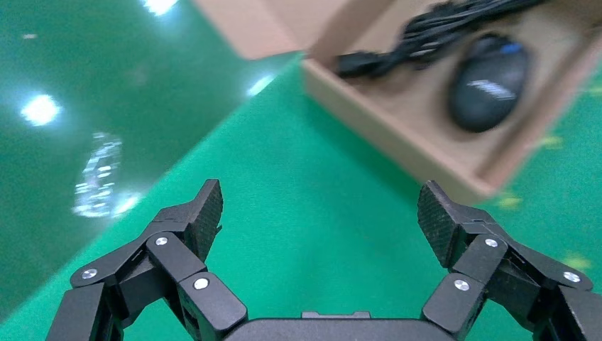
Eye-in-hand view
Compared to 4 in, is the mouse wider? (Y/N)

N

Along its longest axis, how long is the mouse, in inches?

3.3 in

